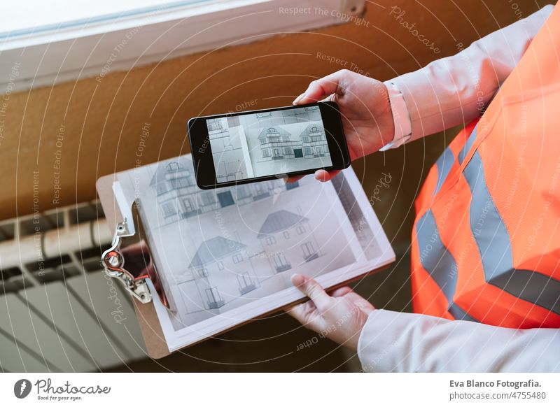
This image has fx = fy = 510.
9 cm: is the smartphone near (267, 145) wider than that? No.
What's the physical length of the smartphone near (267, 145)? I need it in cm. Tell me briefly. Around 15.3 cm, longest side.
Am I right that the wooden clipboard near (148, 309) is wider than 8 cm? Yes.
